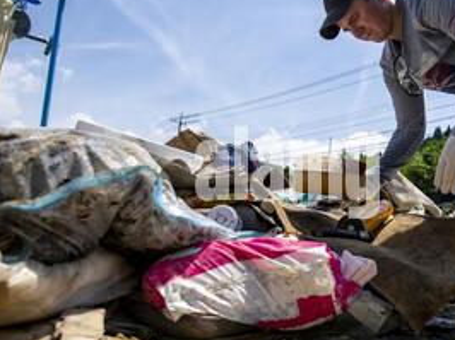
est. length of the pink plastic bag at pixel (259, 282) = 0.63 metres
